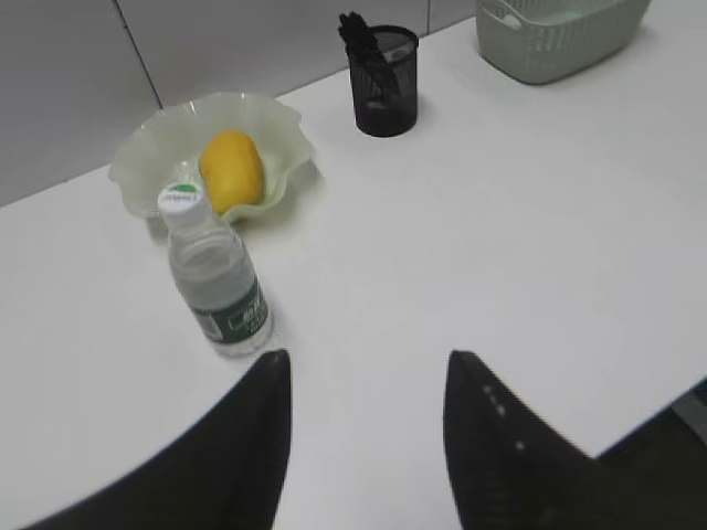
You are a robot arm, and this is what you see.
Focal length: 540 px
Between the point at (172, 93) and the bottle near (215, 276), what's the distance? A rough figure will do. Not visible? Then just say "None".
353mm.
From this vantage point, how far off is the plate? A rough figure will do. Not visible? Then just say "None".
586mm.
